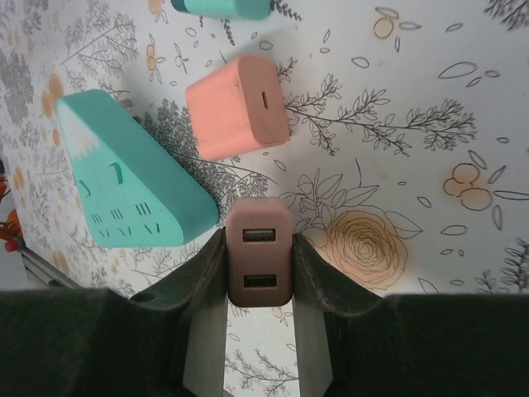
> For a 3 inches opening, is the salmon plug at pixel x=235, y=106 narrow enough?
Yes.
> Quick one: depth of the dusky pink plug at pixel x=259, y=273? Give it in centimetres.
Somewhere near 12.6 centimetres.
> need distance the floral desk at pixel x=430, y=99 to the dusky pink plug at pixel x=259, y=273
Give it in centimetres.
About 9.1 centimetres.
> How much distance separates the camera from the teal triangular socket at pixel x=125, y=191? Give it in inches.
It's 8.4 inches away.
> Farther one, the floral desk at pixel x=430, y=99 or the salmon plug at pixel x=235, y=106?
My answer is the salmon plug.
